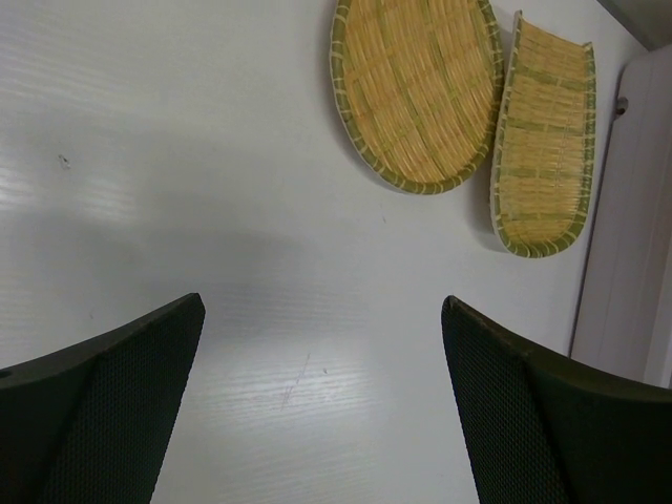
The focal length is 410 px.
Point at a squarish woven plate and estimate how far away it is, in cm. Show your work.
Location: (541, 142)
Endpoints: (535, 257), (555, 36)
Apparent size = sqrt((555 - 535)^2 + (257 - 36)^2) = 222 px
Actual size: about 20.7 cm
Distance = focal length * actual size / apparent size = 410 * 20.7 / 222 = 38.2 cm
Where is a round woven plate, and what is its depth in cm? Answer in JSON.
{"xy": [418, 89], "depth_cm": 31.6}
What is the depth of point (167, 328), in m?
0.12
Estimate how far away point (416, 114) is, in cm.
31.6
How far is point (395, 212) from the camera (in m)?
0.33
